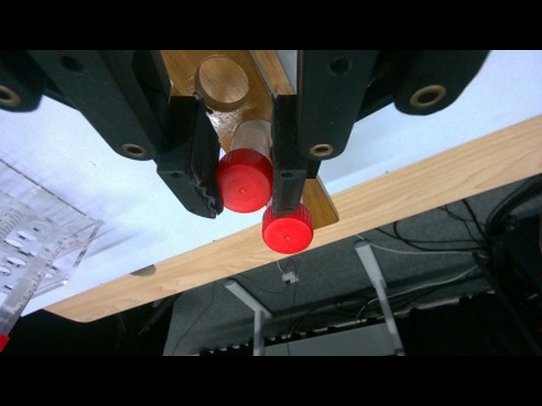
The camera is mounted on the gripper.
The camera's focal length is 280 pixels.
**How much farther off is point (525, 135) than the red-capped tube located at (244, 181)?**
about 16.9cm

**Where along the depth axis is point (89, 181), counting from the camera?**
about 26.1cm

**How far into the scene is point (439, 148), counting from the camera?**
about 24.0cm

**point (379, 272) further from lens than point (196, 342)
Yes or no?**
no

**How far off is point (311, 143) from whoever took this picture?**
about 6.6cm

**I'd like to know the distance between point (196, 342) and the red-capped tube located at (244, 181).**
about 246.7cm

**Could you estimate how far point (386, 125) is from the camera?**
about 22.4cm

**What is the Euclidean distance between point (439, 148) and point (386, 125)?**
about 5.7cm

